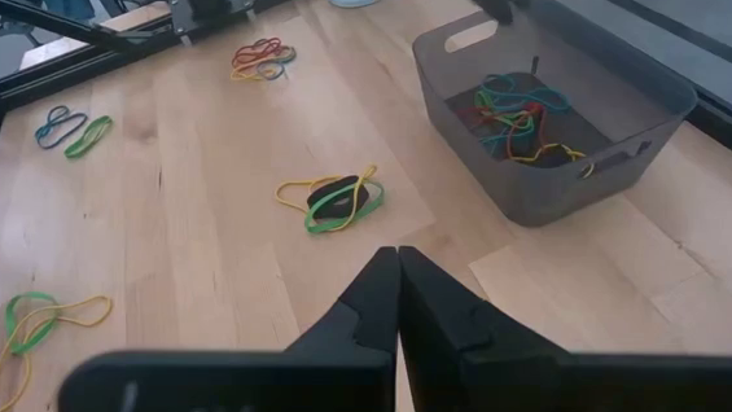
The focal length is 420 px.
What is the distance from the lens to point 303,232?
0.382 m

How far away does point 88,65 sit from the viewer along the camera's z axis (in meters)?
0.612

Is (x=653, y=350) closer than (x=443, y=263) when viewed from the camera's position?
Yes

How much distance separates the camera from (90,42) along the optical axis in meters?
0.596

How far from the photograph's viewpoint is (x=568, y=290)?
30.9 centimetres

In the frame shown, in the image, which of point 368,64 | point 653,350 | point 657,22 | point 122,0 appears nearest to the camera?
point 653,350

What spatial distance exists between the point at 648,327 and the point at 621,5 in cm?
180.9

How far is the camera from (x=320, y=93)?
500mm

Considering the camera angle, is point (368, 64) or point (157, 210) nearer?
point (157, 210)

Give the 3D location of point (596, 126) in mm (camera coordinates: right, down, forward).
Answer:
(211, -73, 390)

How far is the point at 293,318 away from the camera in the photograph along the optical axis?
1.094 ft

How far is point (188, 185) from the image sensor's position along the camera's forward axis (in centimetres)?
44.6

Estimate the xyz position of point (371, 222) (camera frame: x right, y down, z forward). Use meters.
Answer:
(0.004, 0.014, 0.376)

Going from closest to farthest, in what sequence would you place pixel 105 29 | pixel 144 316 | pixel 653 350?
pixel 653 350, pixel 144 316, pixel 105 29

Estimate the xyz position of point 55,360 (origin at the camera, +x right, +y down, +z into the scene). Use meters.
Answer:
(-0.264, 0.132, 0.346)

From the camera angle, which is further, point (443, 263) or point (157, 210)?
point (157, 210)

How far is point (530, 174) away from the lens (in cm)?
28.8

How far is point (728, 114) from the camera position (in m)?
0.362

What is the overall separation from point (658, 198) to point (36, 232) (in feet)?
1.972

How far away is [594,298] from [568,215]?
72mm

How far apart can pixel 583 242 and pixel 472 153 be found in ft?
0.366

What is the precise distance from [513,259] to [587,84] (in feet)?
0.620

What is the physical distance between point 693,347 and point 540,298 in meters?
0.092
